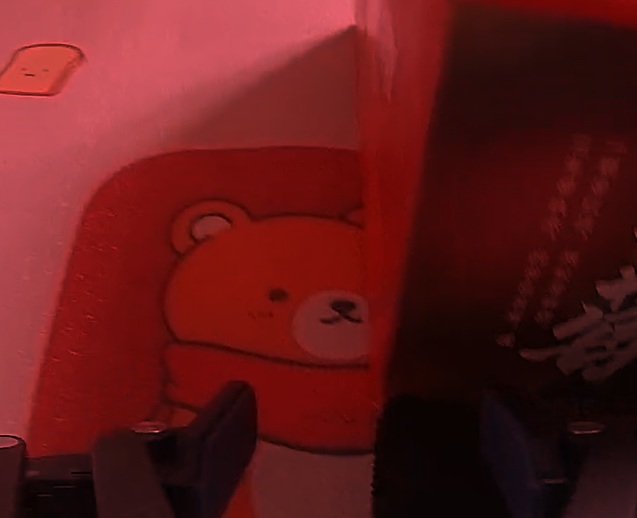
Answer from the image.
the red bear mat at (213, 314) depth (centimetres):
21.4
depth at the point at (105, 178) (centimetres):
25.3
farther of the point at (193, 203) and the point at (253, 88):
point at (253, 88)
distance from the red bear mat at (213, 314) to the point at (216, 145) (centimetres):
8.4
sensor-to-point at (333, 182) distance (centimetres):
25.8
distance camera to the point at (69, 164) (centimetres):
25.8
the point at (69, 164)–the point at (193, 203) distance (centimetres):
5.7
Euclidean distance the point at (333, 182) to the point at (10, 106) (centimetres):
15.2
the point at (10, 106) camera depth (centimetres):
28.2
